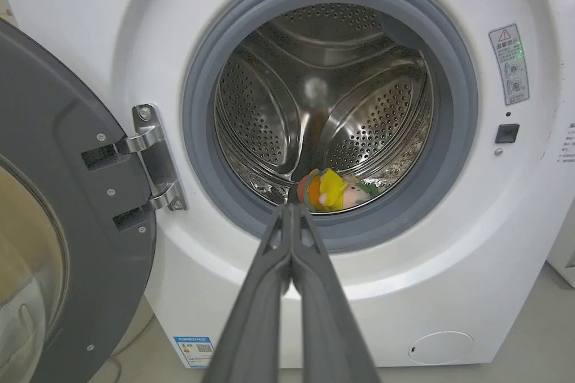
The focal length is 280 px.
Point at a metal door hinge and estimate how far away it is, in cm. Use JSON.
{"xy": [147, 144], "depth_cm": 31.1}
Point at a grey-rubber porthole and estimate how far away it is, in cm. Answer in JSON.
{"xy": [358, 229], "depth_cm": 40.5}
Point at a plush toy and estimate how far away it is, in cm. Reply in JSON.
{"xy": [330, 192], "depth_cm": 56.1}
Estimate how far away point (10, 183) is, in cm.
22.0
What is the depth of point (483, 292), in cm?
41.0
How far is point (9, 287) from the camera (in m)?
0.19
